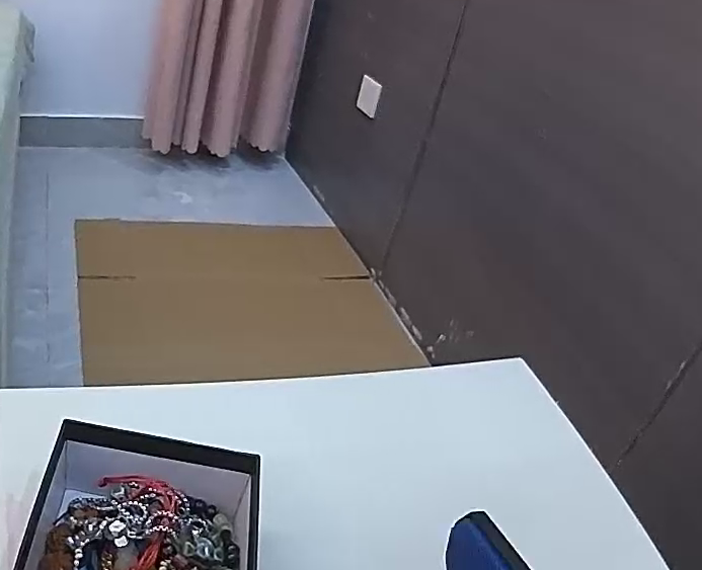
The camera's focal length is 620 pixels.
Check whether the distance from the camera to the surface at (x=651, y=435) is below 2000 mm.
Yes
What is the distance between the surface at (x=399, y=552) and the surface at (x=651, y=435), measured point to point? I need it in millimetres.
Approximately 609 mm
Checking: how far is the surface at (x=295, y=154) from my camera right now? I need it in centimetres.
Approximately 193.9 cm
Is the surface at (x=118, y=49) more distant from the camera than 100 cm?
Yes
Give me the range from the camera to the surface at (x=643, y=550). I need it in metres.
Approximately 0.411 m
